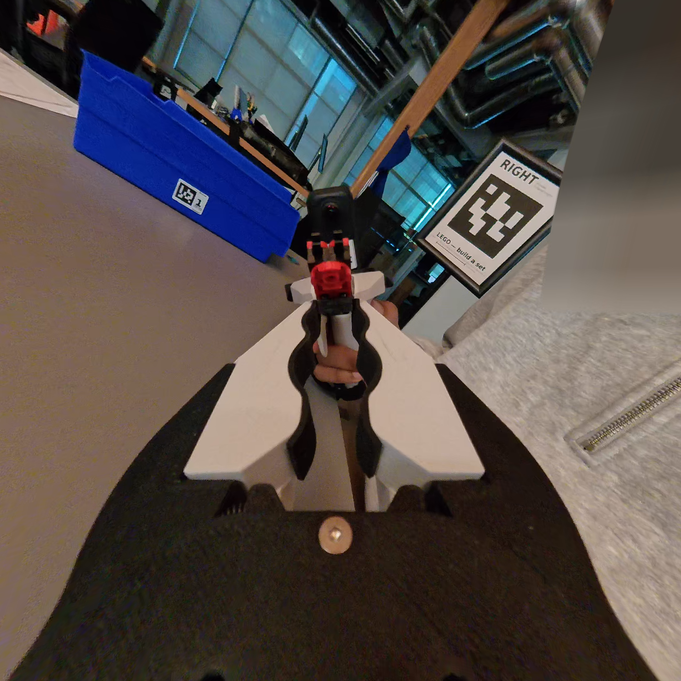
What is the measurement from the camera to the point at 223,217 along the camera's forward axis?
1.394 feet

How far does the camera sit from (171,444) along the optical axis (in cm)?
7.0

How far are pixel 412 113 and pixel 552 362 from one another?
9.670 feet

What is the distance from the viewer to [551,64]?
6.683 feet

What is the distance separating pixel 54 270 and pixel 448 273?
2.564 ft

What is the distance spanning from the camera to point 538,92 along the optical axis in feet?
8.613

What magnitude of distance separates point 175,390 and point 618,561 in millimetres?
274

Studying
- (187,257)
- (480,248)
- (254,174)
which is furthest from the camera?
(480,248)

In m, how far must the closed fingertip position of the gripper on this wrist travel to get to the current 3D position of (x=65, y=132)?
0.495

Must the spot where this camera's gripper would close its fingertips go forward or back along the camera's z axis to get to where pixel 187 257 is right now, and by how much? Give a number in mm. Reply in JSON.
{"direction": "forward", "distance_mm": 175}

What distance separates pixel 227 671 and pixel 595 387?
0.269 m

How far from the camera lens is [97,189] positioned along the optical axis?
1.032 ft

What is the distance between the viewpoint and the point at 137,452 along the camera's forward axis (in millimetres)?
144

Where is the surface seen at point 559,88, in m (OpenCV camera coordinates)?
(1.978, -2.279, 2.584)

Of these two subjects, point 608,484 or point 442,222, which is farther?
point 442,222

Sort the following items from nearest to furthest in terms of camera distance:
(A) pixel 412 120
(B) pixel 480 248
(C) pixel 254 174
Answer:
1. (C) pixel 254 174
2. (B) pixel 480 248
3. (A) pixel 412 120

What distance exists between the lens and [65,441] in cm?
12.9

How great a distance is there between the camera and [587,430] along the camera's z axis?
0.202m

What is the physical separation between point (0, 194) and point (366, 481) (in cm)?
36.0

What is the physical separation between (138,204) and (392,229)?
2.259 metres

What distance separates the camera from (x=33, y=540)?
101mm

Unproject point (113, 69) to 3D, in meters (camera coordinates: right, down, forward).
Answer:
(-0.296, -0.354, 0.373)

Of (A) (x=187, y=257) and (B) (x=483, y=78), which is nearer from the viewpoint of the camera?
(A) (x=187, y=257)

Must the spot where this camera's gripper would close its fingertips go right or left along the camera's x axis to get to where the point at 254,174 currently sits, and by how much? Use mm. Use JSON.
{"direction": "left", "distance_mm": 169}

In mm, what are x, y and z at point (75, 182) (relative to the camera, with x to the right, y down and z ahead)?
(-277, -165, 298)

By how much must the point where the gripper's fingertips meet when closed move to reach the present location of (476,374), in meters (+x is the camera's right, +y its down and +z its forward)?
(0.133, 0.048, 0.127)

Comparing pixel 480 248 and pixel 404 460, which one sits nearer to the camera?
pixel 404 460
